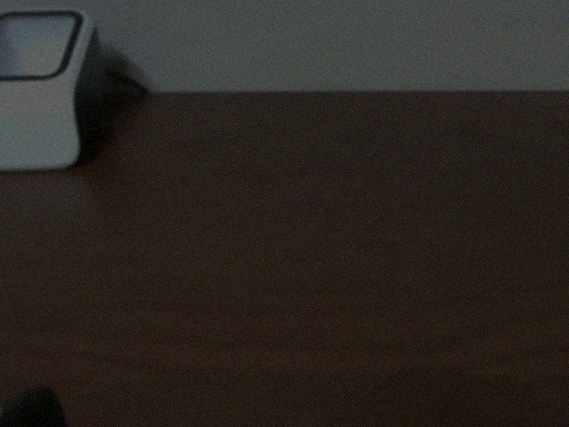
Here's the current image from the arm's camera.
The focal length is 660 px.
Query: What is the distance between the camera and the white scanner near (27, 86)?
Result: 19in, roughly.
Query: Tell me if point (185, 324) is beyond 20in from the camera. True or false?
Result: False.
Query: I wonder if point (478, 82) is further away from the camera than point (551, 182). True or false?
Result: True.
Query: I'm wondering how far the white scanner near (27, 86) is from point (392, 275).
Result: Just about 11in.
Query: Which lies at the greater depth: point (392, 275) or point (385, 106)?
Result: I think point (385, 106).
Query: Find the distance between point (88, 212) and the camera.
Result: About 18in.
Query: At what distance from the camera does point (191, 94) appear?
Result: It's 24in away.
